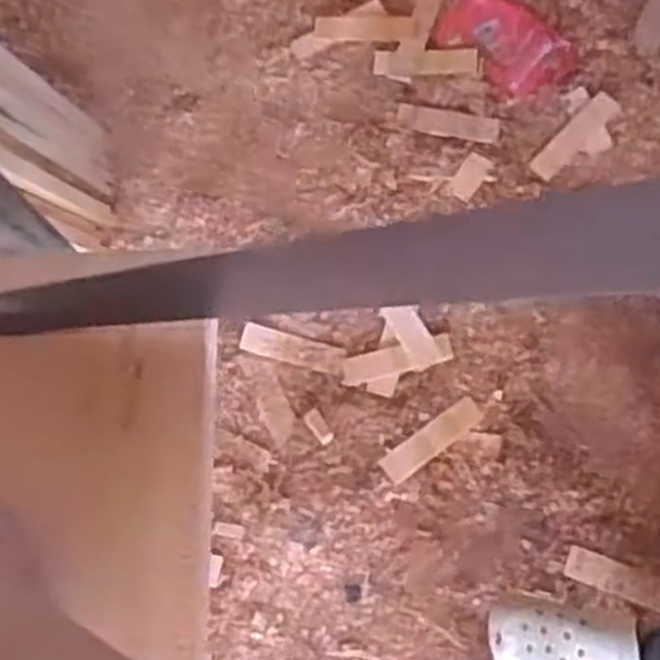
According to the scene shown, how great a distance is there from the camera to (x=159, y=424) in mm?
416

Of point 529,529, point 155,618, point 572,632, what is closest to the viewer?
point 155,618

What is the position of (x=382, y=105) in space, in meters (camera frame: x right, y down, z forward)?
(0.074, -0.315, 1.363)

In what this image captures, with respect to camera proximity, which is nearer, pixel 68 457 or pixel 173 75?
pixel 68 457

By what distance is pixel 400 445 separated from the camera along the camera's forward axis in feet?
4.071

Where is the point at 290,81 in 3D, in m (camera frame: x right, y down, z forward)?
(-0.057, -0.353, 1.382)

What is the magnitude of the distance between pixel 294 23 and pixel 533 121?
0.374 meters

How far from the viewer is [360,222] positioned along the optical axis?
1.342m

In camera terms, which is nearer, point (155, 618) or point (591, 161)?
point (155, 618)

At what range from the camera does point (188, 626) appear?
39.1 cm

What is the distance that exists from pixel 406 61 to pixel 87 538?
3.601 feet

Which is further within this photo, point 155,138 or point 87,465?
point 155,138

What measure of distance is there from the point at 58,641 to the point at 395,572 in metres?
0.914

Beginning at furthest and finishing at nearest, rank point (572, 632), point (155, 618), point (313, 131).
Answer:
point (313, 131) > point (572, 632) > point (155, 618)

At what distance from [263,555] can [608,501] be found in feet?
1.449

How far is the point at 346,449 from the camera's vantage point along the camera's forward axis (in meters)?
1.244

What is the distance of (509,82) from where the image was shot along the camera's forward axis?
4.441 ft

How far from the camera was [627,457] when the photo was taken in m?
1.213

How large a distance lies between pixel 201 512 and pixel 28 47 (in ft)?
3.923

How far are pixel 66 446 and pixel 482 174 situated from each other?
1010 millimetres

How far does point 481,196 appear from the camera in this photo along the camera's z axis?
133.7 centimetres

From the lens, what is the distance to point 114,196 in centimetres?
136.8

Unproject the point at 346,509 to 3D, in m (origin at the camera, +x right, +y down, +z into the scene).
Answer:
(0.022, 0.229, 1.225)
